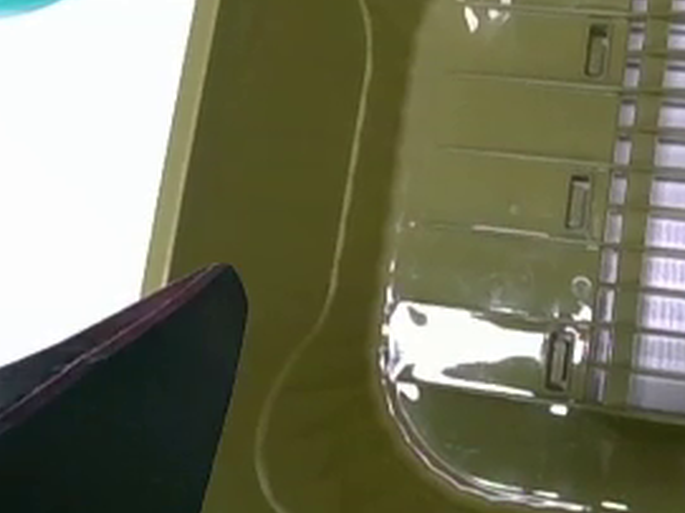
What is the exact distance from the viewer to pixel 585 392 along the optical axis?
0.38 m

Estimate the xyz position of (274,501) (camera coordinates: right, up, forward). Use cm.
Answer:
(-1.9, -7.2, 30.6)

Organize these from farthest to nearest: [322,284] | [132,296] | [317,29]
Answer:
[132,296] → [322,284] → [317,29]

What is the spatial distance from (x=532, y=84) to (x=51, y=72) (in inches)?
9.80

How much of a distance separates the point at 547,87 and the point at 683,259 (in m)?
0.09

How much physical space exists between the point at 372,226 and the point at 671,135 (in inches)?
4.96

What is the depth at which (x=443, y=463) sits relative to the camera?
0.40 meters

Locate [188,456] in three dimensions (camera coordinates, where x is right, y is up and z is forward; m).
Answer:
(-0.019, -0.026, 0.137)

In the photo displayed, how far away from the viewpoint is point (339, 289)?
15.09 inches

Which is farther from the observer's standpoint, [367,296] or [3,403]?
[367,296]

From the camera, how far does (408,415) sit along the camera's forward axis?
1.337 ft

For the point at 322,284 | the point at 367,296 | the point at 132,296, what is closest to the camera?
the point at 322,284

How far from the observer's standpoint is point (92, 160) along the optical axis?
1.643ft

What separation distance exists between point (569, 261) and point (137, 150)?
0.22m

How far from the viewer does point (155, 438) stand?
0.411ft

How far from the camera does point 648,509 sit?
370mm

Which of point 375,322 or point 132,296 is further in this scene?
point 132,296

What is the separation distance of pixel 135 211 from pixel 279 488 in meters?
0.21

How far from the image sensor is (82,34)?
1.681 ft

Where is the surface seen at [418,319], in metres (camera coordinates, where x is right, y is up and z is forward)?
(0.032, -0.026, 0.409)

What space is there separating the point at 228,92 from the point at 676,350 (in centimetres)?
19.7

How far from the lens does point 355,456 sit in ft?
1.21

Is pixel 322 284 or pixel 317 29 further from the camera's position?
pixel 322 284
